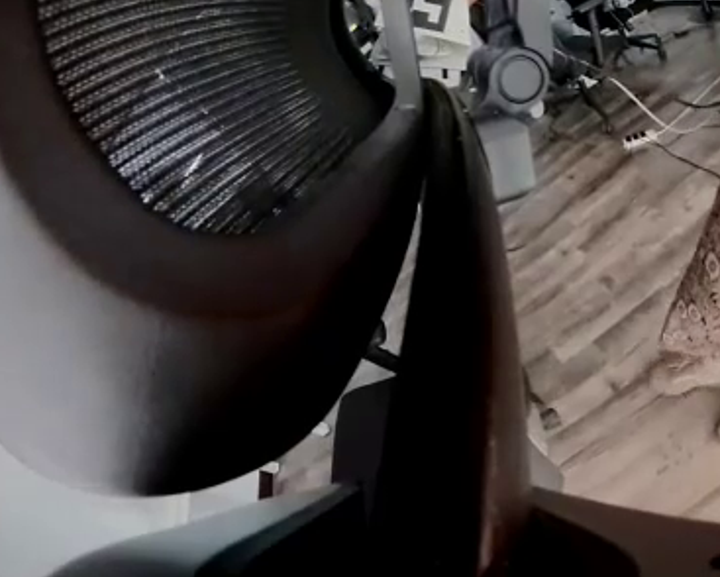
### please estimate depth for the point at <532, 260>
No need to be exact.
123 centimetres

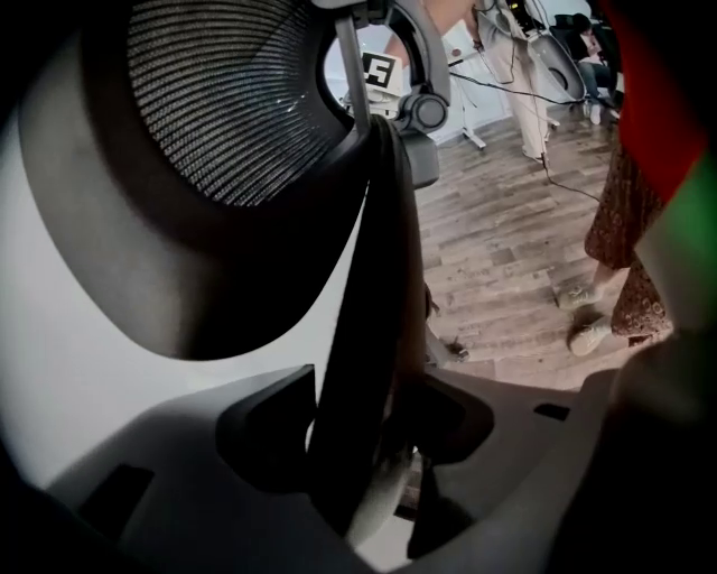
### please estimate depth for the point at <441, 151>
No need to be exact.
154 centimetres

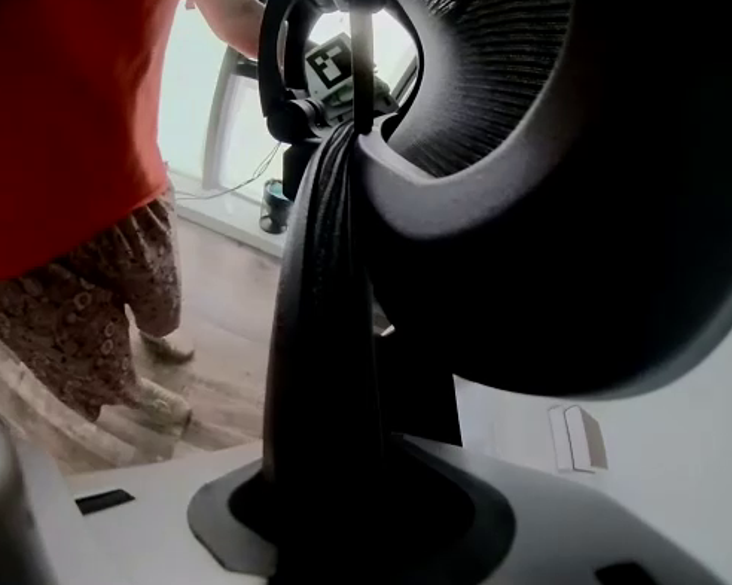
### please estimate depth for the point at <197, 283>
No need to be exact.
99 centimetres

